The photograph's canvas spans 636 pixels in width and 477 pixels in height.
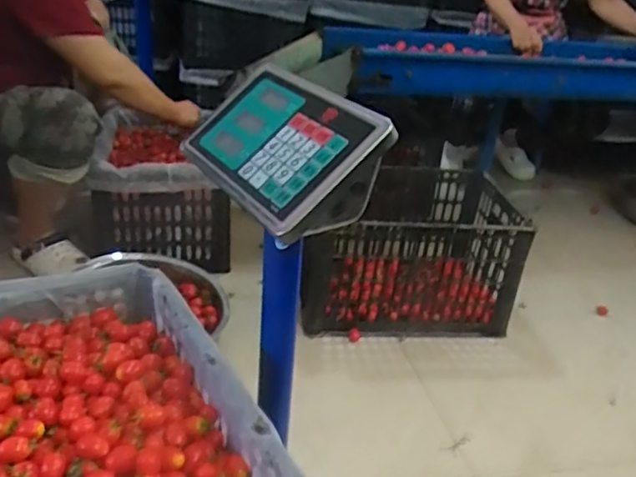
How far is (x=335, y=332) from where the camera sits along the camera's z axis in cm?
136.7

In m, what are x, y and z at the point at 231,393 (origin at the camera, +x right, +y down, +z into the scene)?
(-0.091, 0.164, 0.633)

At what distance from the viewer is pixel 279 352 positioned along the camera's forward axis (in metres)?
0.79

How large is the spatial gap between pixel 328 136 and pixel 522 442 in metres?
0.80

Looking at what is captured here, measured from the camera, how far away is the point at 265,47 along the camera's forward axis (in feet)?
8.18

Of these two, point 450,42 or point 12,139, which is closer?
point 12,139

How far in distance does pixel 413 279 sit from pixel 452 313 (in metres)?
0.14

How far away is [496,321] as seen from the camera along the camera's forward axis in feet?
4.60

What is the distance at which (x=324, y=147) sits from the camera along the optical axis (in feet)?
1.87

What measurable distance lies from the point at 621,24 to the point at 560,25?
0.23 meters

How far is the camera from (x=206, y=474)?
0.60m

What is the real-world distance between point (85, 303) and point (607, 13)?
2.07 metres

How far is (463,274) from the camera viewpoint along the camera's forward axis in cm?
137.2

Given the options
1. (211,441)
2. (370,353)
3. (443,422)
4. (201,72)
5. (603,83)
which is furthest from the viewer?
(201,72)

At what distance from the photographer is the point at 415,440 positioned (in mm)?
1082

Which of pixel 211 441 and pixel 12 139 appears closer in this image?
pixel 211 441

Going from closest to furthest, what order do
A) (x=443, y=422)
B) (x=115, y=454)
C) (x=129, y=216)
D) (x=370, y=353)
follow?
(x=115, y=454)
(x=443, y=422)
(x=370, y=353)
(x=129, y=216)

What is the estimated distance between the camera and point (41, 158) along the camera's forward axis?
119.0 cm

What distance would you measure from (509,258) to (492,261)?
0.04 m

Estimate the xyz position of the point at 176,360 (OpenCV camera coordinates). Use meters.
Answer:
(-0.175, 0.152, 0.741)

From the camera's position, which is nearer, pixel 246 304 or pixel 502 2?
pixel 246 304

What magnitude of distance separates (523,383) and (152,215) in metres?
0.94

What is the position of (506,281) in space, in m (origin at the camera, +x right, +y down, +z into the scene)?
(0.436, 0.099, 1.383)
